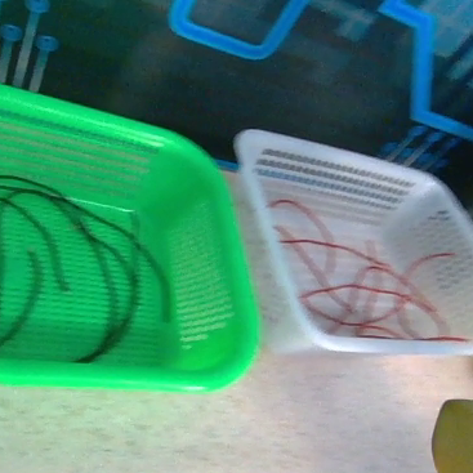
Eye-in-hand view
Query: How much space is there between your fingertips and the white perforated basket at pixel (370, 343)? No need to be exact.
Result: 0.39 meters.
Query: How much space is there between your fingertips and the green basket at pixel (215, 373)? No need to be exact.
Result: 0.28 meters.
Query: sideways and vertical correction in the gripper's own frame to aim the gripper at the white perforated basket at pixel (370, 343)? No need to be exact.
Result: 0.16 meters right and 0.21 meters down.
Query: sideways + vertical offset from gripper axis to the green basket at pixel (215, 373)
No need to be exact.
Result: 0.02 meters right and 0.18 meters down.
